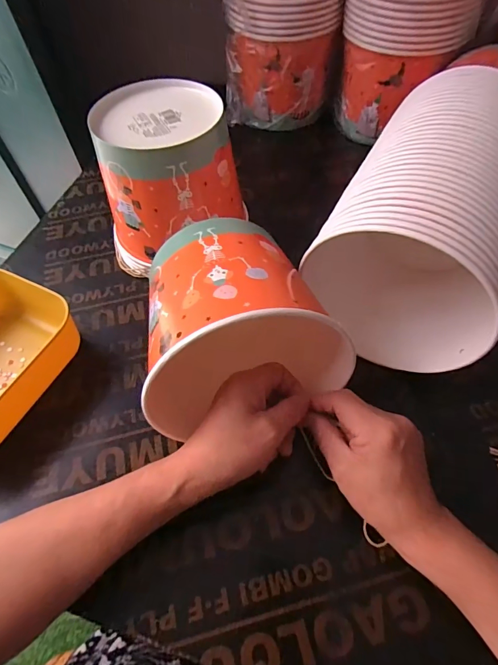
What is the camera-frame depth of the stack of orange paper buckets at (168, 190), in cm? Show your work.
Edge pixels: (105, 95), (147, 278)
Real size across the view ≈ 21.0 cm
Apparent size = √((147 − 105)² + (278 − 95)²) = 188 px
Focal length ≈ 380 px
Distance = focal length × real size ÷ apparent size = 380 × 21.0 ÷ 188 = 42.4 cm
